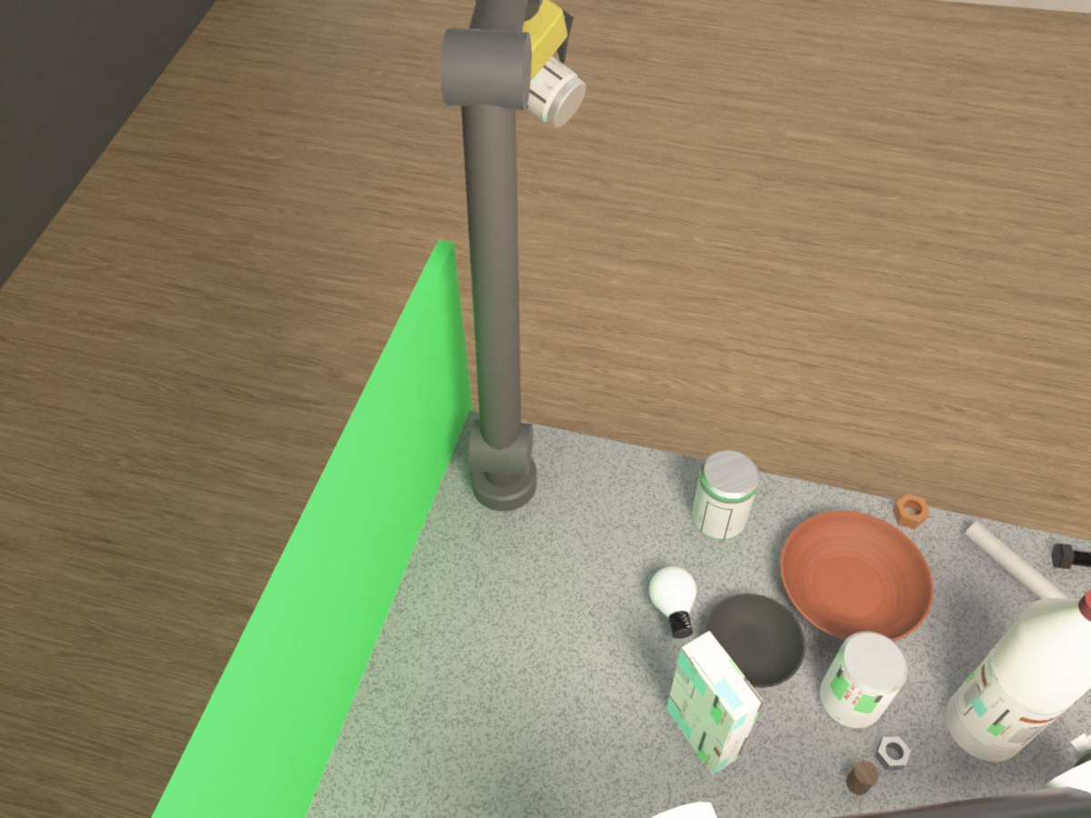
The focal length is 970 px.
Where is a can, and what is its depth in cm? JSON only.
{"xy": [725, 493], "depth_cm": 119.9}
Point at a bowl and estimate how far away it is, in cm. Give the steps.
Position in the image: (758, 638)
Edges: (726, 599), (794, 674)
Size in the image = sqrt((794 - 726)^2 + (674 - 599)^2) = 101 px
Actual size: about 11.8 cm
Distance from the camera = focal length * actual size / size in the image = 970 * 11.8 / 101 = 113.3 cm
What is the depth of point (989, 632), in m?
1.199
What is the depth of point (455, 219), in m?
3.008
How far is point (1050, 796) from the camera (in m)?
0.760
